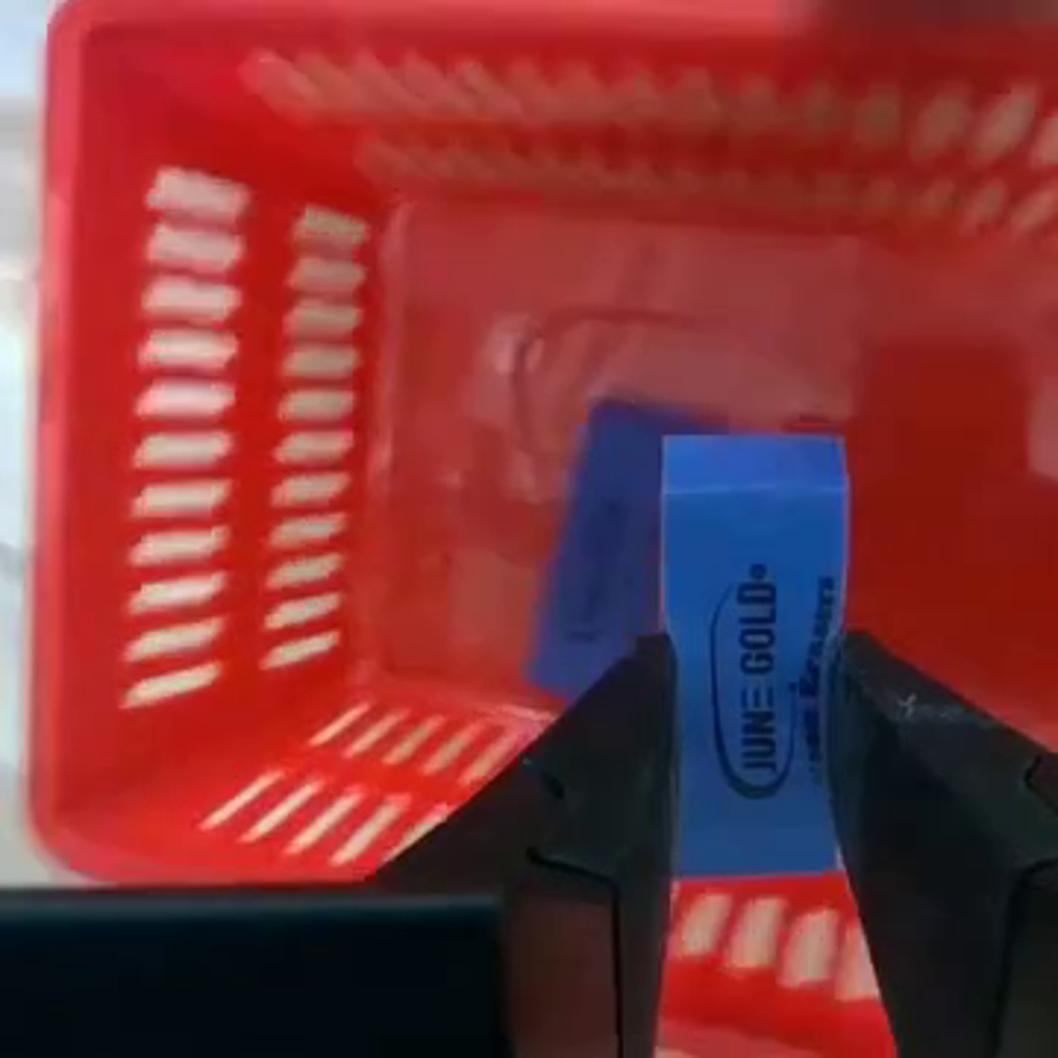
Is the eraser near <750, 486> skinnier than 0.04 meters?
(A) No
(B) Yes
(B)
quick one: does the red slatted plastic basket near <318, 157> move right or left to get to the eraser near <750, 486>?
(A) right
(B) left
(A)
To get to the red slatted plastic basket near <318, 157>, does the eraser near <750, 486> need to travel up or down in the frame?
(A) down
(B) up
(B)
